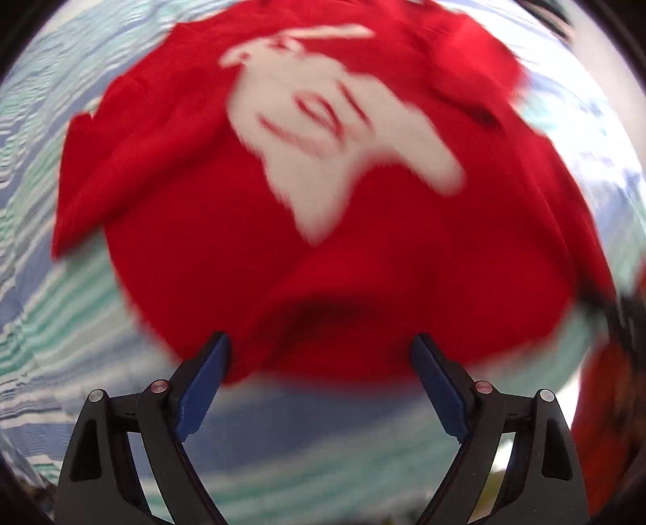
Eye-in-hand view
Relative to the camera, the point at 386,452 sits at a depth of 11.9 centimetres.
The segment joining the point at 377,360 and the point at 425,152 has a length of 12.4 centimetres.
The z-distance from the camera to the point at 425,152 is 13.2 centimetres.
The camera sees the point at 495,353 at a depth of 12.2 centimetres.
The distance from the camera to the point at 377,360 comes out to 12.1 centimetres.
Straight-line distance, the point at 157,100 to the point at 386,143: 18.5 centimetres.
